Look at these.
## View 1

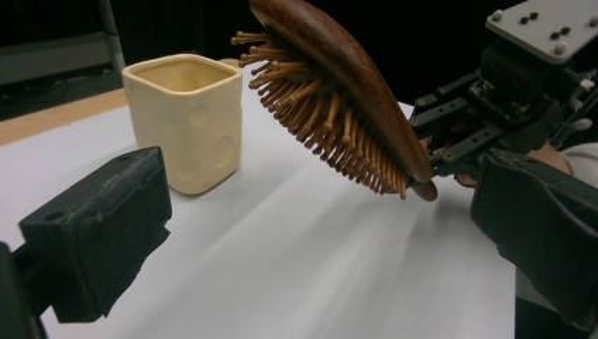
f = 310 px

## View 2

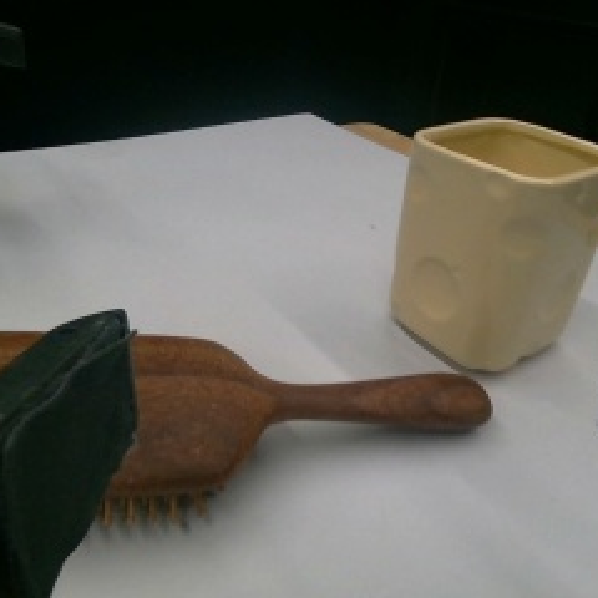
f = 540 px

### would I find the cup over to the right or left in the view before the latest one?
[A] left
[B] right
A

